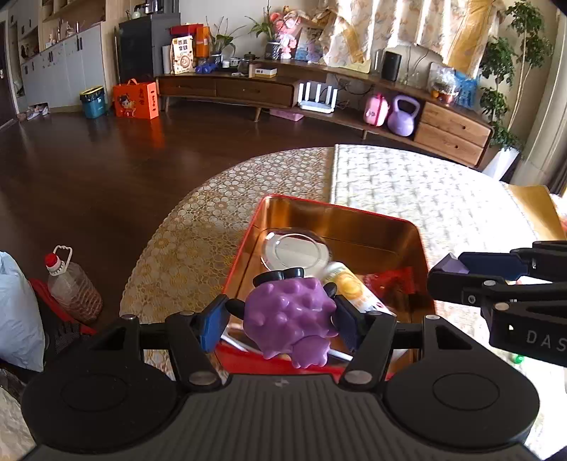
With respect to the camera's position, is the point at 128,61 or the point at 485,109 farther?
the point at 128,61

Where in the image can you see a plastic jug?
(73, 285)

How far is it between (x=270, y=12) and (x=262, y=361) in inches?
83.75

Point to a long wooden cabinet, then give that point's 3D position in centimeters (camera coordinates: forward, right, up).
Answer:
(255, 91), at (162.6, -17.5, 99.5)

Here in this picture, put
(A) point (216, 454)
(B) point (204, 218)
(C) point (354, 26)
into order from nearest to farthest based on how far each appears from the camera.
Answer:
(A) point (216, 454) < (B) point (204, 218) < (C) point (354, 26)

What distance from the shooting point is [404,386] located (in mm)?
50

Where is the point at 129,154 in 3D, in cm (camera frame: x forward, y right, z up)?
(144.6, -96.5, 52.5)

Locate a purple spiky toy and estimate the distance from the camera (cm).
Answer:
[291,316], 12.6 cm

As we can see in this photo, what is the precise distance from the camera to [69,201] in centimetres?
110.7

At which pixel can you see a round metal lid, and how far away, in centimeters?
(296, 253), 27.7 centimeters

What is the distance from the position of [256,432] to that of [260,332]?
0.087 metres

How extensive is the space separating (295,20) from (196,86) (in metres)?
0.883

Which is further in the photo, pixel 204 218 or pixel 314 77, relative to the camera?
pixel 314 77

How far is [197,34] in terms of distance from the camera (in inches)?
63.52

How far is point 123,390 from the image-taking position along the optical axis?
47 mm

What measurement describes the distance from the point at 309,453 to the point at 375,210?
1.277 feet

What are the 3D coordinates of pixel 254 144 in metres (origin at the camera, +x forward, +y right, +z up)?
(1.574, -0.160, 0.569)

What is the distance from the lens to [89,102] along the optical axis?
1.799 metres

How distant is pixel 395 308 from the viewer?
0.260m

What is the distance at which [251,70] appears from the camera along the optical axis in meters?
1.532

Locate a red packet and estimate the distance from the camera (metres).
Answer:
(390, 284), 0.260 metres

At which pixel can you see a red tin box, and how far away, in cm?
(418, 245), 26.2 cm

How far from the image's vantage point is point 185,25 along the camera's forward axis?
1536mm
